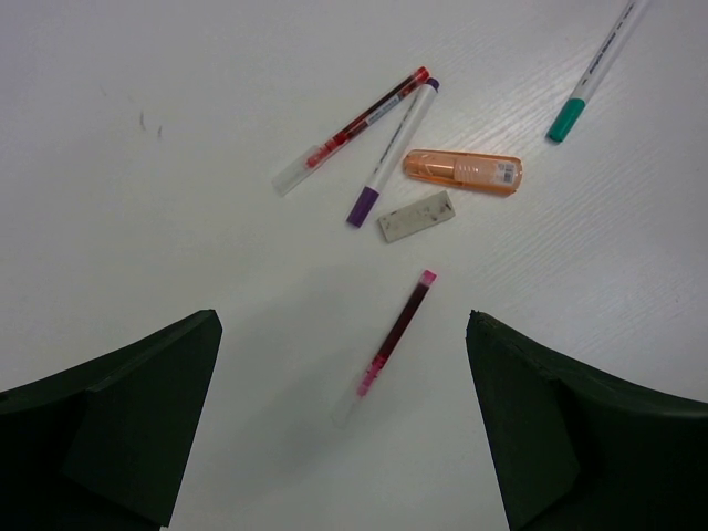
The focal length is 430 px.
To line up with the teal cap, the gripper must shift right.
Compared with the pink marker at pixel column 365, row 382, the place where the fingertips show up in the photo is higher.
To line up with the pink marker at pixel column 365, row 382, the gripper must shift right.
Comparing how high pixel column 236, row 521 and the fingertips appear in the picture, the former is lower.
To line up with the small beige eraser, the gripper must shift right.
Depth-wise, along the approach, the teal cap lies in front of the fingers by 7.9 in.
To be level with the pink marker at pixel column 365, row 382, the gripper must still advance 2.6 in.
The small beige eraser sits 12.6 in from the camera.
